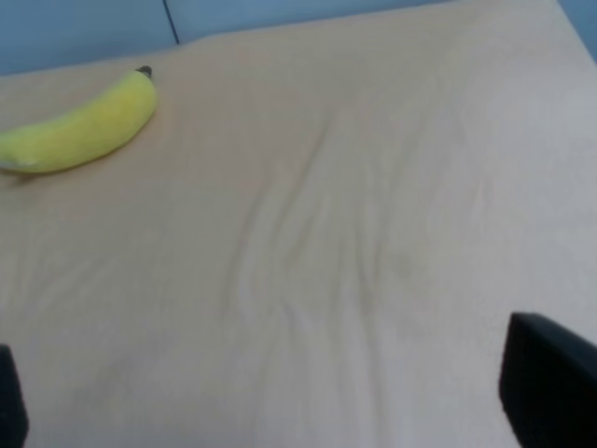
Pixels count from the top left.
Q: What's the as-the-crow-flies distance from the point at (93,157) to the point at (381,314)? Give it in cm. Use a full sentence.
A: In the real scene, the point at (93,157) and the point at (381,314) are separated by 30.6 centimeters, point to point.
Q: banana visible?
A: Yes
